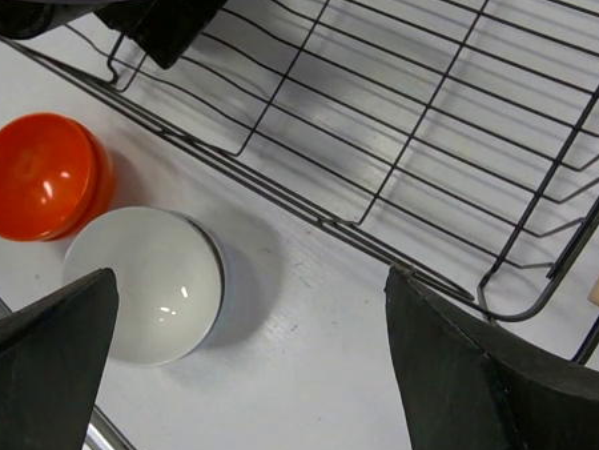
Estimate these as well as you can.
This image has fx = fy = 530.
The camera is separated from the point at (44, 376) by 10.0 centimeters.
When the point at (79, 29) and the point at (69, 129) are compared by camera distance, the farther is the point at (79, 29).
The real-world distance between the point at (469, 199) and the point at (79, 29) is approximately 41.1 centimeters.
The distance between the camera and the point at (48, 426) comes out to 10.3 centimeters.
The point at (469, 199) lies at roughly 40.7 centimeters from the camera.
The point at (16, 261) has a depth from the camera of 51.3 centimeters.
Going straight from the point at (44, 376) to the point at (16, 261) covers 47.6 centimeters.
